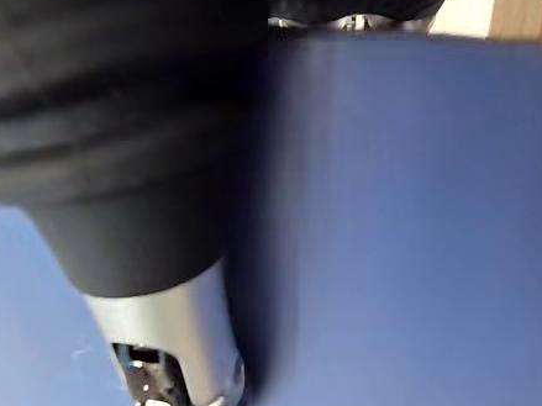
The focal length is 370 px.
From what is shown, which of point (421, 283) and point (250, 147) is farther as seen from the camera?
point (421, 283)

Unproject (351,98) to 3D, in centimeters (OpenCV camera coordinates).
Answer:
(1.7, -2.2, 8.1)

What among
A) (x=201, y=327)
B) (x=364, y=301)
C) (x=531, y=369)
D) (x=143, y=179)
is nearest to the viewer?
(x=143, y=179)

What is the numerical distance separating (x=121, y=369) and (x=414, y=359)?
0.10 m

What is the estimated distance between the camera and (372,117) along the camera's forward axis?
8.6 centimetres

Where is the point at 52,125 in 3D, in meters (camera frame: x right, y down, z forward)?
(-0.040, -0.014, 0.065)

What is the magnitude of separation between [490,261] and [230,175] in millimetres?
70

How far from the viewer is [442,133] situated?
0.09 metres

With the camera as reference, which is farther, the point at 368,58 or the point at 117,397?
the point at 117,397

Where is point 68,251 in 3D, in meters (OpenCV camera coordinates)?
(-0.043, 0.010, 0.075)

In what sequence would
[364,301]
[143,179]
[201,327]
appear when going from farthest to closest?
[364,301] > [201,327] > [143,179]

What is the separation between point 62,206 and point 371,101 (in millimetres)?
67

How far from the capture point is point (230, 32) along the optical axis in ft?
0.22

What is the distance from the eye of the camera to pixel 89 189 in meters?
0.07

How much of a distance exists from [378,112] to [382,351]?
0.341ft

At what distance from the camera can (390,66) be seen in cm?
7.9

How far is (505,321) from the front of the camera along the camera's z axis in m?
0.10

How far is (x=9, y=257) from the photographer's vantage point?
0.314 ft

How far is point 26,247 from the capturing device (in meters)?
0.09

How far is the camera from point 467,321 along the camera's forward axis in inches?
4.26

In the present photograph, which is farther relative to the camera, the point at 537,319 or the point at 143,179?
the point at 537,319

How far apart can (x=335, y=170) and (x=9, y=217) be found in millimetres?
85

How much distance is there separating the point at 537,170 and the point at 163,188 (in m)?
0.08
